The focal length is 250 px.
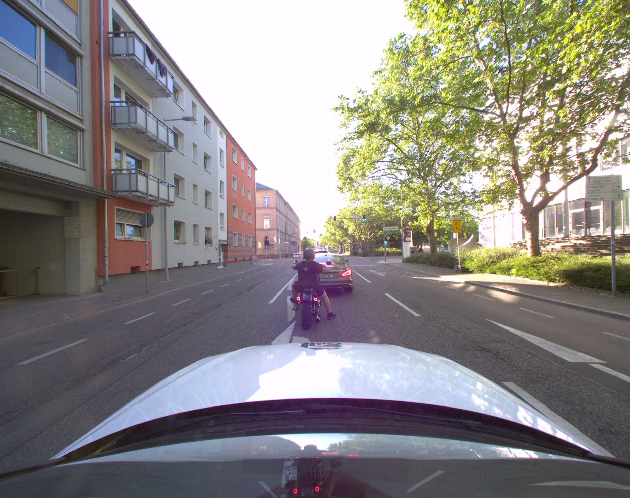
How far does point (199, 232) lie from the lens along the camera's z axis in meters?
17.3

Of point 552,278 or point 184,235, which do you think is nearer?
point 552,278

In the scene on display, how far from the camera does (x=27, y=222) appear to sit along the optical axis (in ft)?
30.3

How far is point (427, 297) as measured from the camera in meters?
7.84

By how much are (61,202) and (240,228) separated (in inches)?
670

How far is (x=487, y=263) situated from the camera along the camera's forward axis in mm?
12970

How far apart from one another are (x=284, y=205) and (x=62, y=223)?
5173 centimetres

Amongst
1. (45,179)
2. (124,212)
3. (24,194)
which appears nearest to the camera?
(45,179)

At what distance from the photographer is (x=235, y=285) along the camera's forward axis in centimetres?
1174

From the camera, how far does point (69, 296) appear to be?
873 cm

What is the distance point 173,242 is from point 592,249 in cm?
2416

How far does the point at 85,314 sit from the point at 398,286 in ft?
33.7

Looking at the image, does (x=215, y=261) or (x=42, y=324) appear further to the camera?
(x=215, y=261)

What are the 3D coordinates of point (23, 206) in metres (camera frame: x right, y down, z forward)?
(-9.10, -1.31, 7.77)

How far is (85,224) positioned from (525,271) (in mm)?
17659

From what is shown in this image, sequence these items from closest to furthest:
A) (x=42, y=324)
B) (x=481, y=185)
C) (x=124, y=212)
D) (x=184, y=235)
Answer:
(x=42, y=324) → (x=124, y=212) → (x=184, y=235) → (x=481, y=185)

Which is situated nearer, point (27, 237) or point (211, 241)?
point (27, 237)

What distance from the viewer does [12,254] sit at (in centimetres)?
925

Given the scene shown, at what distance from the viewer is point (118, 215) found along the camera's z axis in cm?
1086

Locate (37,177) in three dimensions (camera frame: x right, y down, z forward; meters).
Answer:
(-7.62, -1.95, 6.83)

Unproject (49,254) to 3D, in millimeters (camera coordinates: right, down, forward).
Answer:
(-9836, 188, 9199)

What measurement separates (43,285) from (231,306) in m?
7.85

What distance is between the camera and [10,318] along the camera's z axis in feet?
20.0
